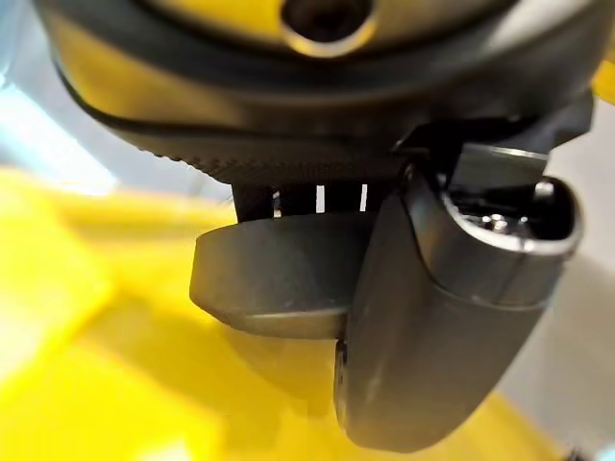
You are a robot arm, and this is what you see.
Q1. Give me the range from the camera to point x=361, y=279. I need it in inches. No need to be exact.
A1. about 3 in

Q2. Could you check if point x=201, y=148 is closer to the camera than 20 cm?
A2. yep

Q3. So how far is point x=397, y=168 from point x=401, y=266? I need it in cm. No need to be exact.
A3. about 2 cm

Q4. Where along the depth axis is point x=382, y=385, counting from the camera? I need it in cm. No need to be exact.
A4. about 8 cm

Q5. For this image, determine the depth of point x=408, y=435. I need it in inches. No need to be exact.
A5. about 3 in

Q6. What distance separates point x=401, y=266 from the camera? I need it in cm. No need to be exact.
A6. about 6 cm

